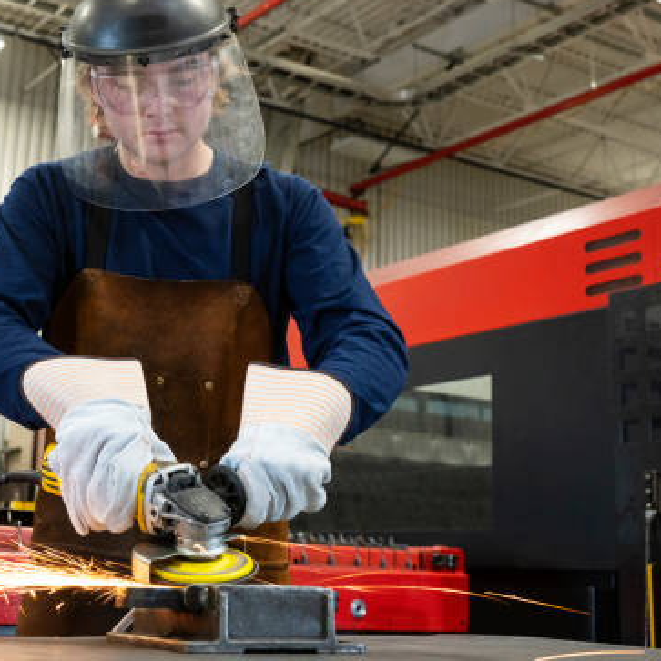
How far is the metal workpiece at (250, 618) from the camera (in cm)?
123.2
